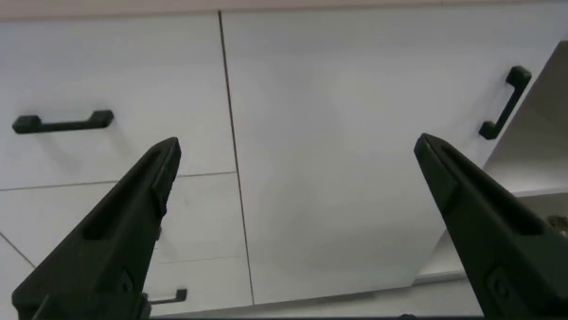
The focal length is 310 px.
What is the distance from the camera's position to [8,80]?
31.7 cm

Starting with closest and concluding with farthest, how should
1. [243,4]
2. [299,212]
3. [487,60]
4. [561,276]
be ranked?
1. [561,276]
2. [243,4]
3. [487,60]
4. [299,212]

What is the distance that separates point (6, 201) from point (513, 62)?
693mm

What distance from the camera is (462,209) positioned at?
3.97 inches

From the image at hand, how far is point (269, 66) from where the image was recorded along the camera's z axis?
34.1 cm

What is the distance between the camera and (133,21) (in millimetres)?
293

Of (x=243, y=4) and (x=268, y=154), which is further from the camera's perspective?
(x=268, y=154)

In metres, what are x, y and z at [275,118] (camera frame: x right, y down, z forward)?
(-0.011, -0.052, 0.388)

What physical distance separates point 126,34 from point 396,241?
567 millimetres

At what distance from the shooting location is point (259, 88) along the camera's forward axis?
0.357m

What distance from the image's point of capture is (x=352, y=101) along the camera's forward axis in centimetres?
38.5

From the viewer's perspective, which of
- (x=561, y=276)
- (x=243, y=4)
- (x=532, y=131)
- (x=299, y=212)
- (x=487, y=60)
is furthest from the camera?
(x=532, y=131)

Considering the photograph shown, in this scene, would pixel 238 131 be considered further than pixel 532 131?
No

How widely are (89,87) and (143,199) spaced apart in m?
0.307

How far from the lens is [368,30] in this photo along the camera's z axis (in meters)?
0.328

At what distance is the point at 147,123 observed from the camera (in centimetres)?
37.0

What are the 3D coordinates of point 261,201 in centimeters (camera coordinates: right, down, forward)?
(-3.6, 6.5, 48.5)

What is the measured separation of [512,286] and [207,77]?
12.72 inches

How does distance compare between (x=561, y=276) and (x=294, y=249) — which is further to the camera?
(x=294, y=249)

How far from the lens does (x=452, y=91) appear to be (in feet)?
1.291

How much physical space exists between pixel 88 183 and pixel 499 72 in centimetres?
55.5

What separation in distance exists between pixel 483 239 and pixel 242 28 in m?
0.287

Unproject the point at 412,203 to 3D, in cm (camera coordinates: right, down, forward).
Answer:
(22.0, 7.4, 53.6)
